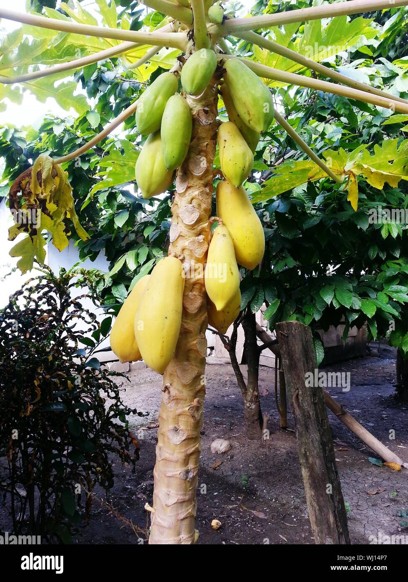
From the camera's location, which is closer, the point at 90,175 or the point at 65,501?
the point at 65,501

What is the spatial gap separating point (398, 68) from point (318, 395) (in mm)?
2179

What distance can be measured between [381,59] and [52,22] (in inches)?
91.1

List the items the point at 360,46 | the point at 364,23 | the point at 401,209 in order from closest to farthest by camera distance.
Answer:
the point at 364,23, the point at 360,46, the point at 401,209

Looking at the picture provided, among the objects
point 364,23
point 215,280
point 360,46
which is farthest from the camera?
point 360,46

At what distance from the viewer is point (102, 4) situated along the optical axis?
1475 millimetres

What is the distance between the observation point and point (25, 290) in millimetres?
2148

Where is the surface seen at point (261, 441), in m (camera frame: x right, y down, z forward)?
(0.52, 1.37, 3.59)

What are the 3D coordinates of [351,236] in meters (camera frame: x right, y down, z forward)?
(0.93, -0.34, 2.49)

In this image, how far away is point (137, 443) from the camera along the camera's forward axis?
2096mm

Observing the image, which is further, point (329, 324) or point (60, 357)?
point (329, 324)

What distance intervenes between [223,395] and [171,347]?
15.5 feet

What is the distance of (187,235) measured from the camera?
3.50 ft

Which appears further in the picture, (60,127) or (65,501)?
(60,127)

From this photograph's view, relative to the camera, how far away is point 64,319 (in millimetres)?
2199

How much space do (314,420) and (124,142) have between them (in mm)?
1293

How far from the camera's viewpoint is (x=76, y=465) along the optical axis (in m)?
2.06

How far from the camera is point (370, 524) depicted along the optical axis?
8.57ft

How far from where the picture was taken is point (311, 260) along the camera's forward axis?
2707 mm

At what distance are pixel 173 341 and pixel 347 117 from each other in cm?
187

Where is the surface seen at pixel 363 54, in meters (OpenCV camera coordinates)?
(1.30, -1.93, 3.23)

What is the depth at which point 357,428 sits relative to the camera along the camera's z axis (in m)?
3.30

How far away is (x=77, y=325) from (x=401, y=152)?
5095mm
